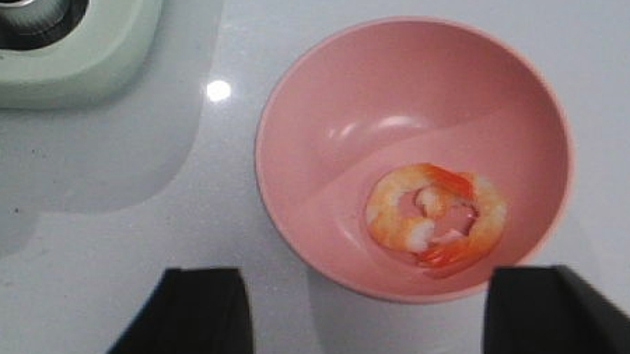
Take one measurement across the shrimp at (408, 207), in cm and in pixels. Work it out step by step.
Actual size ≈ 4.7 cm
Endpoints: (379, 242), (443, 168)
Size in the image = √((443 - 379)² + (242 - 168)²) = 98 px
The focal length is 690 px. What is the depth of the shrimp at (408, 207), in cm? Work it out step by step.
Distance = focal length · actual size / size in the image = 690 · 4.7 / 98 = 33.1 cm
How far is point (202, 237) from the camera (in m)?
0.340
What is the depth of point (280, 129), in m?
0.308
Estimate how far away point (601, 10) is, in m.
0.396
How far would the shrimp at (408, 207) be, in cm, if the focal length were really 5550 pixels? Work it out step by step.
Distance = focal length · actual size / size in the image = 5550 · 4.7 / 98 = 266.2 cm
